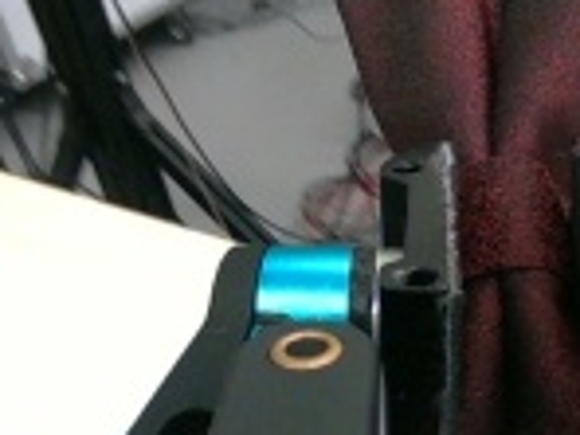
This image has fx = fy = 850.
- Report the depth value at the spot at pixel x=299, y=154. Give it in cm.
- 181.0 cm.
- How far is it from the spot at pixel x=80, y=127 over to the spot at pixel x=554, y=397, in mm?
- 1354 mm.
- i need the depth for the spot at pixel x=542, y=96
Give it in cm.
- 12.5 cm.
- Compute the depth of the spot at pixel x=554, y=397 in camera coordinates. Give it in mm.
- 92 mm.
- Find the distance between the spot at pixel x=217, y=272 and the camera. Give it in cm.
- 9.0 cm.
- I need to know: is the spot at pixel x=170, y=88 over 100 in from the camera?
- Nope.
